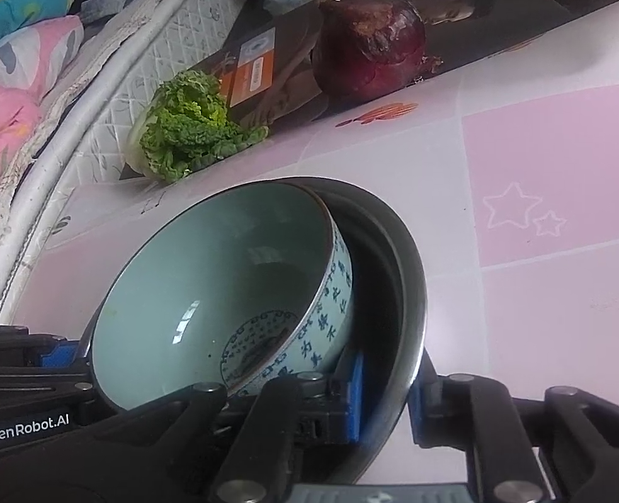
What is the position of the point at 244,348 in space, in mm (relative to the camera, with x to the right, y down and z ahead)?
(-29, 41, 198)

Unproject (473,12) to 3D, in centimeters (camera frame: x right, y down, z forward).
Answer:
(15.7, -24.1, 40.9)

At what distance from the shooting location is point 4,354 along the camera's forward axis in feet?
0.644

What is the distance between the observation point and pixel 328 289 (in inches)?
5.31

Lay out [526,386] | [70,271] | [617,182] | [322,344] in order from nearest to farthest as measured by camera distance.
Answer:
[322,344], [526,386], [617,182], [70,271]

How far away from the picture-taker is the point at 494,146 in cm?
22.4

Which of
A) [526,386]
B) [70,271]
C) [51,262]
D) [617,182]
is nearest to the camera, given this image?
[526,386]

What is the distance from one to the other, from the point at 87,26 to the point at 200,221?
123.4 centimetres

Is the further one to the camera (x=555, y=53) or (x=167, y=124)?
(x=167, y=124)

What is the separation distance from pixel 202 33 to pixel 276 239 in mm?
1085

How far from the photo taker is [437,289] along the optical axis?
0.196 metres

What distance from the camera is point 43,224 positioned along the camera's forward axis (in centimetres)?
60.6

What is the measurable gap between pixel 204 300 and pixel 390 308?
96 millimetres

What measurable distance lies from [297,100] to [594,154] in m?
0.332

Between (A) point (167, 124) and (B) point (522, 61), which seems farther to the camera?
(A) point (167, 124)

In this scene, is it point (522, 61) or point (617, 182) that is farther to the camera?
point (522, 61)

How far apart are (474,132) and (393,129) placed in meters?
0.054

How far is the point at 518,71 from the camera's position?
0.856ft

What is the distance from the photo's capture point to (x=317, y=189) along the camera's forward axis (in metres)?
0.190

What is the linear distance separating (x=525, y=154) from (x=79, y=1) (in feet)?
4.966

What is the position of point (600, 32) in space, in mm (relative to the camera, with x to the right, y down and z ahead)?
(191, -150, 248)

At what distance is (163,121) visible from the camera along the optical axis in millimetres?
415

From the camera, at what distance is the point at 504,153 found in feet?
0.718
